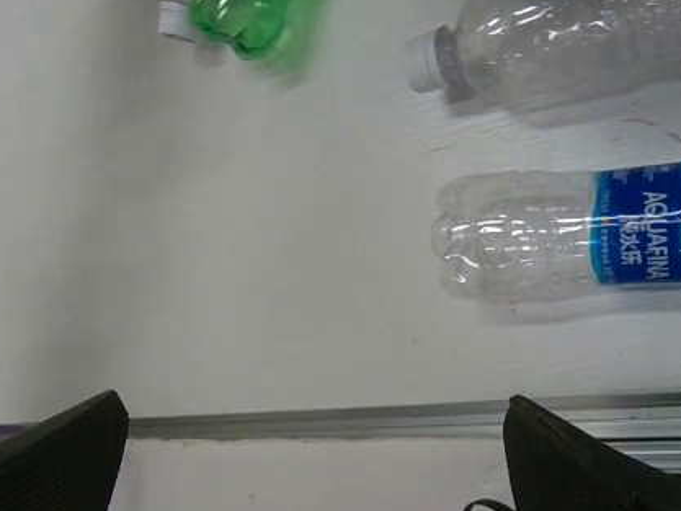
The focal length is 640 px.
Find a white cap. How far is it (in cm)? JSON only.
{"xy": [422, 67], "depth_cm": 34.7}
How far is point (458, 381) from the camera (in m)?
0.394
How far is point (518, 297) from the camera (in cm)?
37.0
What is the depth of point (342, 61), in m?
0.421
